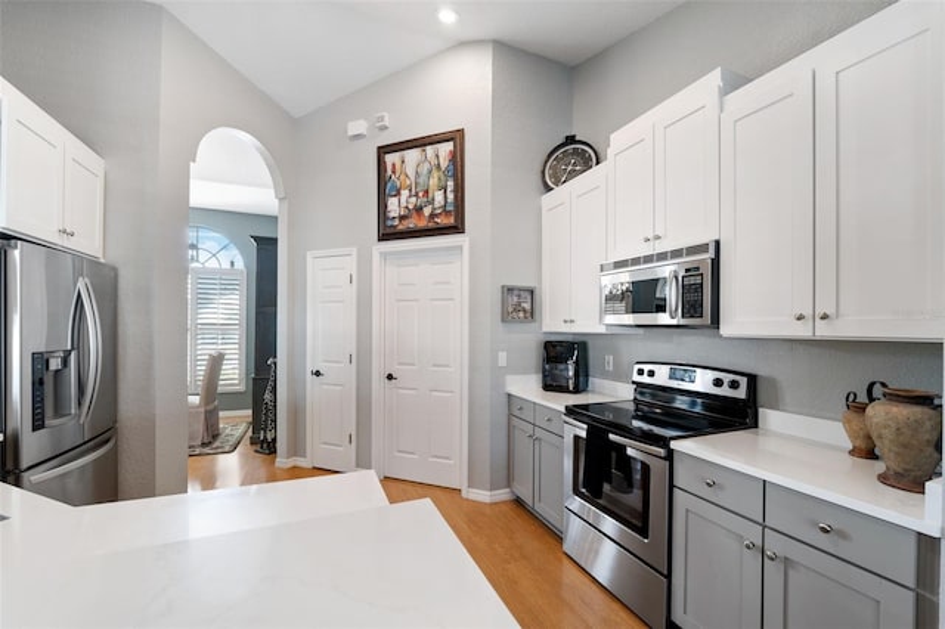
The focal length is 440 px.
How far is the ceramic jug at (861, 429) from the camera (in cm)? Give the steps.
Endpoints: (851, 391), (862, 459)
Real size ≈ 26.6 cm
Size in the image = √((862 − 851)² + (459 − 391)²) = 69 px
Depth = focal length × real size ÷ size in the image = 440 × 26.6 ÷ 69 = 169.6 cm
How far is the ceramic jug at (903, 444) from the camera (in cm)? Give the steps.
Endpoints: (903, 388), (903, 490)
Real size ≈ 31.9 cm
Size in the image = 490 − 388 = 102 px
Depth = focal length × real size ÷ size in the image = 440 × 31.9 ÷ 102 = 137.6 cm
